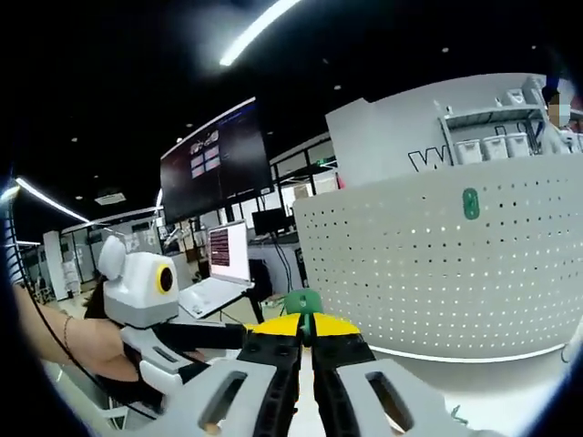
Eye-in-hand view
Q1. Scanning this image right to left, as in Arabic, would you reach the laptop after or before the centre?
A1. after

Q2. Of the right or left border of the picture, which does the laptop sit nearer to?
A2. left

